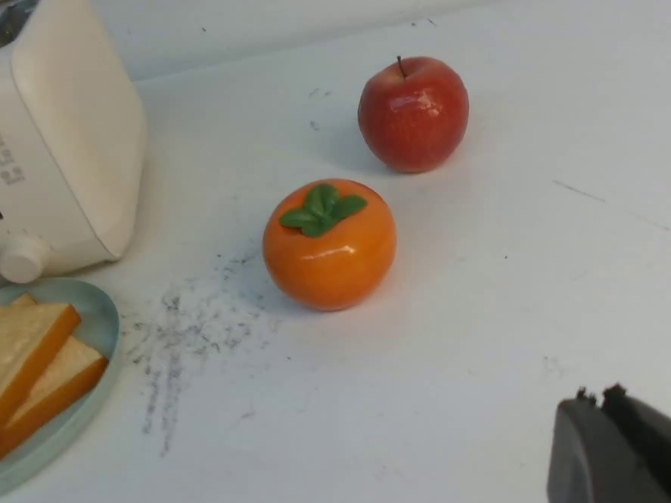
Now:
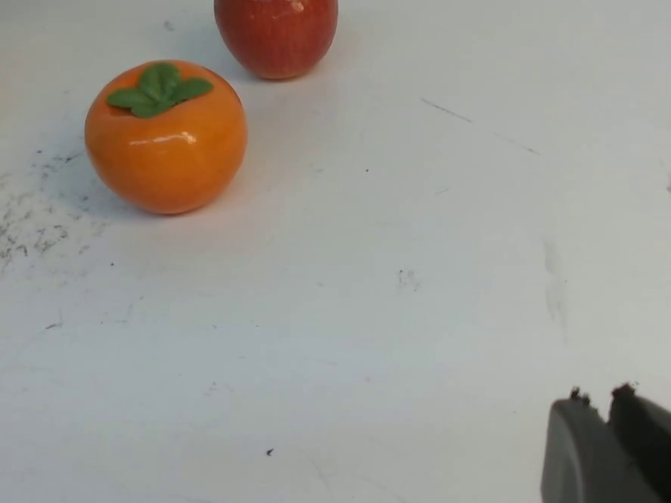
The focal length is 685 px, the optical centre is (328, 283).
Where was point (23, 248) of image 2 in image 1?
[215, 345]
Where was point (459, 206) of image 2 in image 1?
[597, 291]
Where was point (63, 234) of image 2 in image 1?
[247, 332]
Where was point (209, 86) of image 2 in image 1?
[363, 202]
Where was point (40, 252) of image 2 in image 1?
[230, 348]
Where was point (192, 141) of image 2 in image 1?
[353, 252]
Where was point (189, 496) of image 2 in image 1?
out of view
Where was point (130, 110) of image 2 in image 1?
[300, 230]
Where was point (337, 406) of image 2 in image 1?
[497, 491]
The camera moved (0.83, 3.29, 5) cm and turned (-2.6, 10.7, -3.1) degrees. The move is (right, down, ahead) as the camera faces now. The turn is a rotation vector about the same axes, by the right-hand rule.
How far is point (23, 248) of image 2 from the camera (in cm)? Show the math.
Match in image 1: (215, 345)
Lens distortion: small
Corrected for the turn = (215, 345) rotated by (2.6, -10.7, 3.1) degrees = (76, 306)
Shift in y = 306 − 248 = 58 px
Pixels from centre = 306 − 283 = 23 px
Depth = (focal length × move down − pixels from centre × move ahead) ÷ shift = (685 × 3.29 − 23 × 5) ÷ 58 = (2253.65 − 115) ÷ 58 = 2138.65 ÷ 58 = 36.9 cm
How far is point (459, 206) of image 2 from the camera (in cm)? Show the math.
Match in image 1: (597, 291)
Lens distortion: small
Corrected for the turn = (597, 291) rotated by (2.6, -10.7, 3.1) degrees = (458, 271)
Shift in y = 271 − 206 = 65 px
Pixels from centre = 271 − 283 = -12 px
Depth = (focal length × move down − pixels from centre × move ahead) ÷ shift = (685 × 3.29 − (-12) × 5) ÷ 65 = (2253.65 − (-60)) ÷ 65 = 2313.65 ÷ 65 = 35.6 cm
